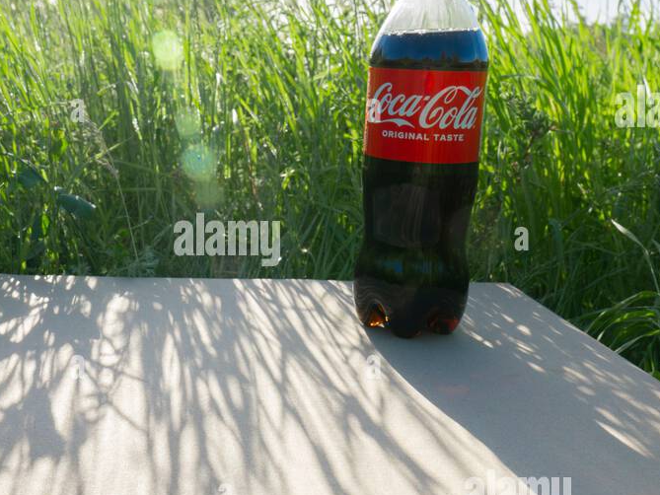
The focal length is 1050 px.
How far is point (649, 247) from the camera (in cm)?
69.1
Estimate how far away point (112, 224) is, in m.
0.763
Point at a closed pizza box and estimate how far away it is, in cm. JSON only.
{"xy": [304, 467], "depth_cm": 42.0}
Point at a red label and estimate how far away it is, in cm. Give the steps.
Location: (424, 115)
Edges: (366, 115), (483, 113)
Span in the image = √((483 - 366)² + (115 - 113)²) = 117 px
Actual span ≈ 6.0 cm
Distance from the camera = focal length · actual span / span in the image = 1050 · 6.0 / 117 = 53.8 cm
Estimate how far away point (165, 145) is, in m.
0.773
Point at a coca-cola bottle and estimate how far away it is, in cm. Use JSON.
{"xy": [420, 141], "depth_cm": 53.2}
